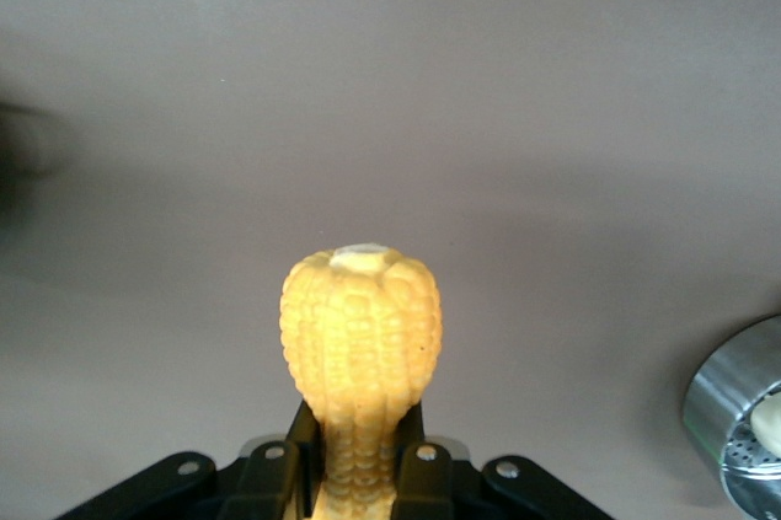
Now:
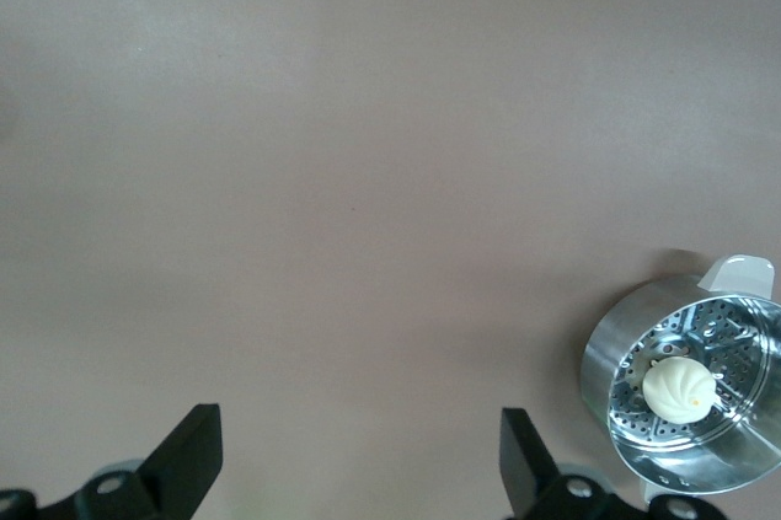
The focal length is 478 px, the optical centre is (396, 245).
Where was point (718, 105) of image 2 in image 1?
out of view
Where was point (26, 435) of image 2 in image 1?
[134, 449]
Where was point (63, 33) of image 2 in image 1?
[142, 66]
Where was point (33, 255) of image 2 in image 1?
[128, 290]
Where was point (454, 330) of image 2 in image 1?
[554, 360]
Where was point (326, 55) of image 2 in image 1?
[428, 80]
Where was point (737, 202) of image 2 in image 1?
out of view
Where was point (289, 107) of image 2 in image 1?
[386, 138]
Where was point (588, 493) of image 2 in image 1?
on the gripper
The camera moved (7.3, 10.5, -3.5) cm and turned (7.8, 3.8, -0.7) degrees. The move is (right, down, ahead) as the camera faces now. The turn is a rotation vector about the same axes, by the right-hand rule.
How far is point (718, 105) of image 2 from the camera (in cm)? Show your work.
In image 1: out of view, so can't triangulate
Estimated depth: about 51.0 cm
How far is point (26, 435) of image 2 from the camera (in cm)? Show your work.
In image 1: (134, 449)
Lens distortion: small
Without the rotation = (134, 449) rotated by (-7.8, -3.8, 0.7) degrees = (66, 538)
Disparity in y = 538 - 435 = 103 px
Pixels from centre = 538 - 245 = 293 px
Depth = (focal length * move down - pixels from centre * move ahead) / disparity = (478 * 10.5 - 293 * (-3.5)) / 103 = (5019 - (-1025.5)) / 103 = 6044.5 / 103 = 58.7 cm
